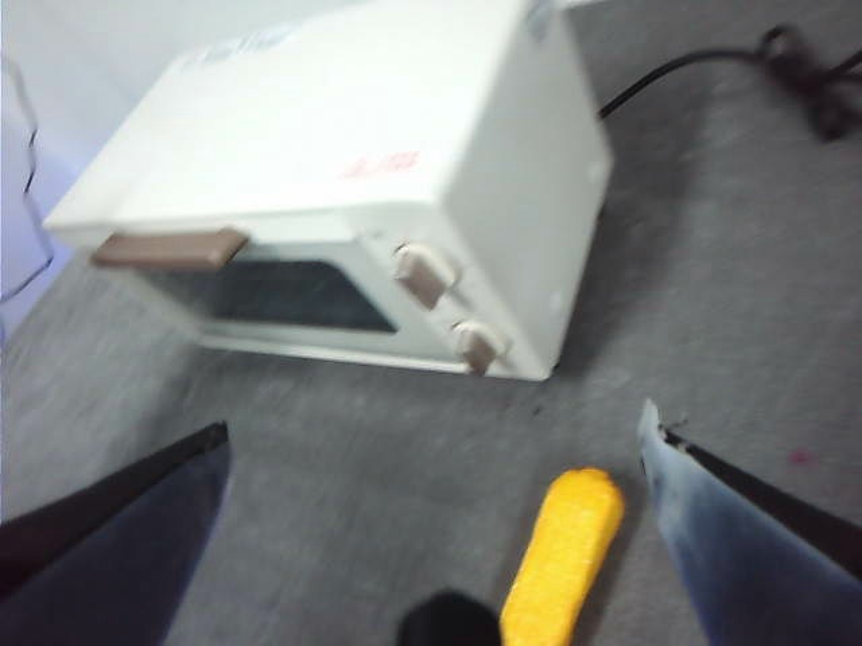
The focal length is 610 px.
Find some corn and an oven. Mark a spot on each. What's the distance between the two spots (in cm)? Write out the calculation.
Corn: pixel (565, 559), depth ≈ 32.7 cm
Oven: pixel (350, 189), depth ≈ 30.8 cm
Difference across the image ≈ 22.5 cm
Depth difference = 32.7 - 30.8 = 1.9 cm
Distance = sqrt(difference across the image^2 + depth difference^2) = sqrt(22.5^2 + 1.9^2) = 22.6 cm
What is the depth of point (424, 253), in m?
0.312
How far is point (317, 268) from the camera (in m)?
0.380
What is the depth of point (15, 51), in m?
0.933
